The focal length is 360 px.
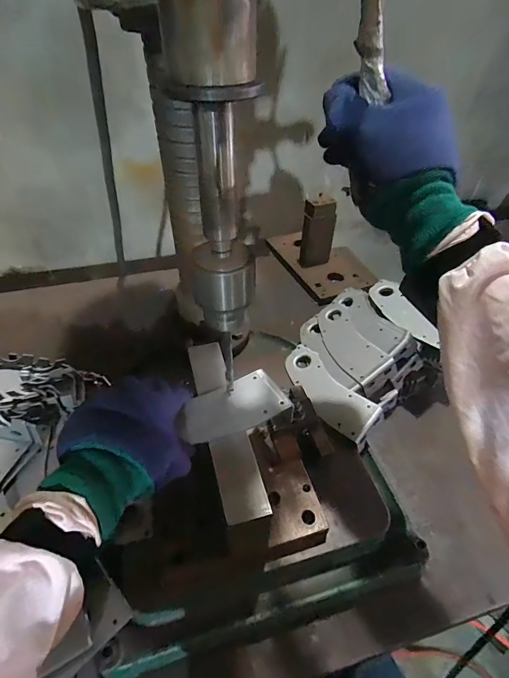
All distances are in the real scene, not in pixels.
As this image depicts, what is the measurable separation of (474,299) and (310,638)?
0.389 m

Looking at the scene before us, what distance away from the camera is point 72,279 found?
131.4cm

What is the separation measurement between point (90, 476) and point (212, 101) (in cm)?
26.7

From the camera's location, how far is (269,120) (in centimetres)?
106.7

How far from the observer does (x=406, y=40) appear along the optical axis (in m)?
1.005

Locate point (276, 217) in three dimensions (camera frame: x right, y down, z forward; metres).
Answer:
(0.076, -0.425, 1.277)

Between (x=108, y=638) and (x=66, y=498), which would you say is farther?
(x=108, y=638)

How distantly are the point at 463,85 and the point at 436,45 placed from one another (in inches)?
8.92

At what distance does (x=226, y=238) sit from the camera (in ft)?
0.879

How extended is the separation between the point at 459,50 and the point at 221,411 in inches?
50.75

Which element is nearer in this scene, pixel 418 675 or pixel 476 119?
pixel 418 675

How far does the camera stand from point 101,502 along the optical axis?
0.266 metres

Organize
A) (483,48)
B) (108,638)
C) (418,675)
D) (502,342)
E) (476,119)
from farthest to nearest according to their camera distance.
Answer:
(476,119), (483,48), (418,675), (108,638), (502,342)

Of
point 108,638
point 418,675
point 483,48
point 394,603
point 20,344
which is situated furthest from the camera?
point 483,48

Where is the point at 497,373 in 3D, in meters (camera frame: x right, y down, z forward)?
(0.161, 0.023, 0.241)

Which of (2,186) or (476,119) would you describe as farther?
(476,119)

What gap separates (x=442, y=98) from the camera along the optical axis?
27.1 centimetres

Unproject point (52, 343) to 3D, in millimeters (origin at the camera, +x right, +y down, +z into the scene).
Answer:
(-443, 10, 799)

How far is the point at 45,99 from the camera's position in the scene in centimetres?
99.9

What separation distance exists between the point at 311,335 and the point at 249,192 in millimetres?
790

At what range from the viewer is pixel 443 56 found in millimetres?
1026

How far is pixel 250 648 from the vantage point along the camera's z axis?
385mm
